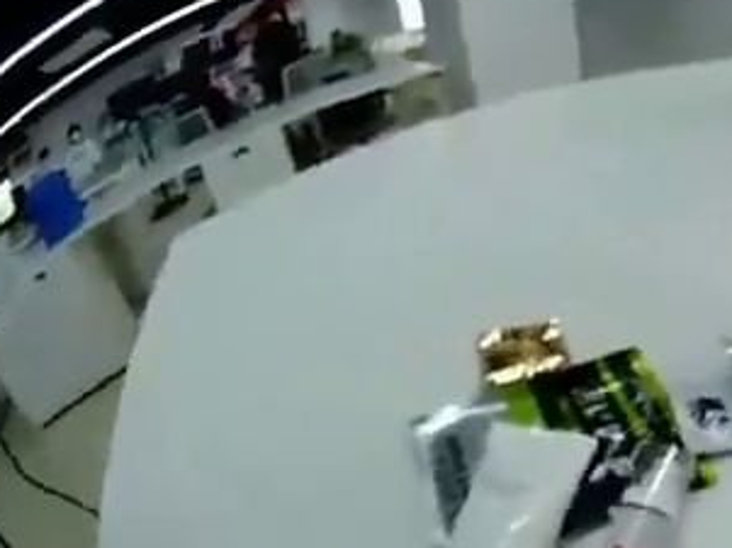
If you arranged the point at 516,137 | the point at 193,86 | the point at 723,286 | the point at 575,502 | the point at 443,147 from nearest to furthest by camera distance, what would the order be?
the point at 575,502 → the point at 723,286 → the point at 516,137 → the point at 443,147 → the point at 193,86

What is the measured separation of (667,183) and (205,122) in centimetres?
379.3

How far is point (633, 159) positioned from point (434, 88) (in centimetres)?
217.8

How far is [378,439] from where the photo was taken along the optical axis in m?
0.333

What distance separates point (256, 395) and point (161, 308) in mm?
371

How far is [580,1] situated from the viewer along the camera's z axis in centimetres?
307.9

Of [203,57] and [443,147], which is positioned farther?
[203,57]

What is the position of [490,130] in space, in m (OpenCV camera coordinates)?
(0.214, -0.271, 0.924)

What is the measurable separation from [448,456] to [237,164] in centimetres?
215.9

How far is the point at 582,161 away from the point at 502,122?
34.1cm

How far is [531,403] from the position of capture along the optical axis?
0.300 meters

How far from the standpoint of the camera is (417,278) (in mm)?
500

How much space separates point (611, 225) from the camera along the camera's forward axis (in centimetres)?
46.7

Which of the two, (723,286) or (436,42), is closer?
(723,286)

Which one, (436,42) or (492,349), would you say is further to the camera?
(436,42)

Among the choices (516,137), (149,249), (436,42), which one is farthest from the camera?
(149,249)

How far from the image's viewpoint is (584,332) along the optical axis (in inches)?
13.51

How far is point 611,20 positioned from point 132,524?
11.739 feet

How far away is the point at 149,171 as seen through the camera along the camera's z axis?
2886 mm

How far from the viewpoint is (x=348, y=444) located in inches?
13.37

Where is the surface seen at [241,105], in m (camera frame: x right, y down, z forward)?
(-1.132, -1.401, 4.139)

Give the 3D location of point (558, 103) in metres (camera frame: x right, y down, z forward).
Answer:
(0.373, -0.370, 0.995)

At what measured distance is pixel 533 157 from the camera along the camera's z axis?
0.713 m
